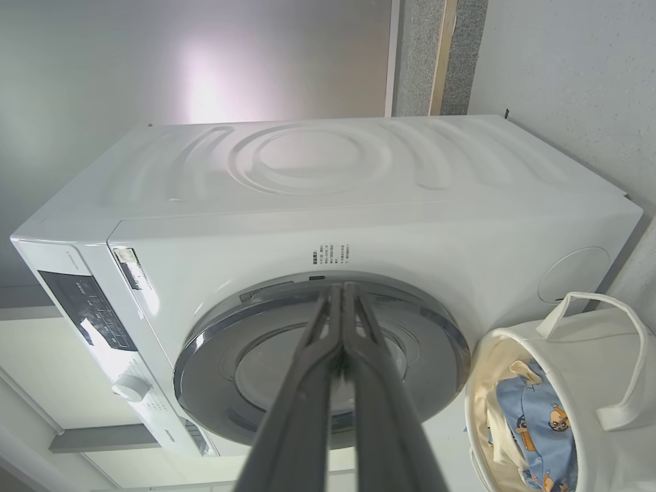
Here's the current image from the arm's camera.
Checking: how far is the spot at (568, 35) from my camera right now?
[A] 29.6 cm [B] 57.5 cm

B

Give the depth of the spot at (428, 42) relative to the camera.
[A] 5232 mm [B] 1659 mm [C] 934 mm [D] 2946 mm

C

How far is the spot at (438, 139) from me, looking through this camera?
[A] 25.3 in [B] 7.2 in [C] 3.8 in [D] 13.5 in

A

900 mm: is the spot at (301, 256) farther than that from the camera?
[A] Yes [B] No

B

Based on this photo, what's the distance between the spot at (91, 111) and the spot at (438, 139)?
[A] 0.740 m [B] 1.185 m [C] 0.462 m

B

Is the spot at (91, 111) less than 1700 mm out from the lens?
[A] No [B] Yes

B

